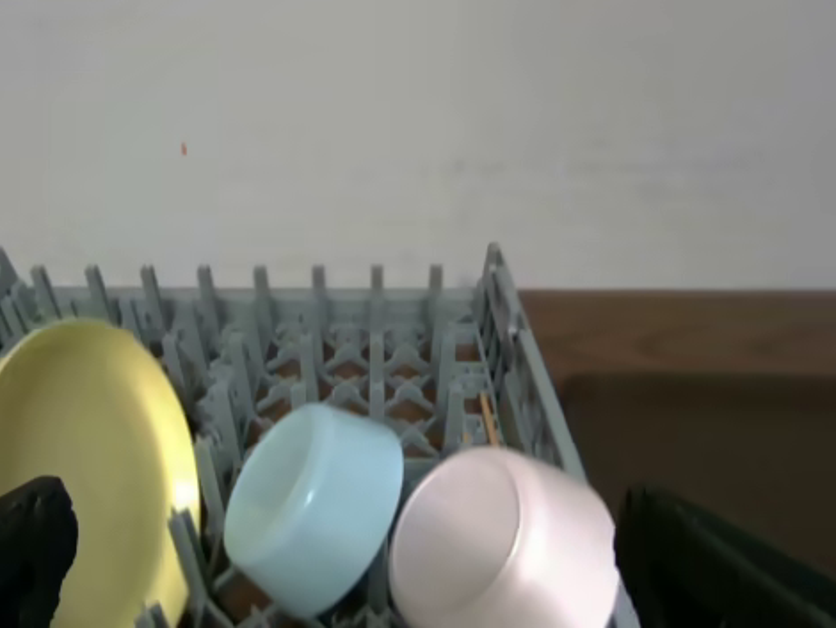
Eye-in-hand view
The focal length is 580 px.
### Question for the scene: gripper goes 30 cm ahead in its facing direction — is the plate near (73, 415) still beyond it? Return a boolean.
false

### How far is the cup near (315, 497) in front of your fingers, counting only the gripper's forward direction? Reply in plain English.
14.2 cm along the approach axis.

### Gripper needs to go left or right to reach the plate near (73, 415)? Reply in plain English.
Left, no doubt.

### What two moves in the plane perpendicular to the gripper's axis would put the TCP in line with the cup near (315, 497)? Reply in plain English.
The sideways and vertical offset from the gripper's axis to the cup near (315, 497) is 1.0 cm to the left and 13.5 cm down.

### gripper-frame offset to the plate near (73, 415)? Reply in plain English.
The gripper should go 14.5 cm to the left, 12.0 cm down and 18.8 cm forward.

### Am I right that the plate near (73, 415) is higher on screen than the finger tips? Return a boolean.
True.

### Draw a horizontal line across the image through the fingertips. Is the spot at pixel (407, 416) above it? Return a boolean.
True.

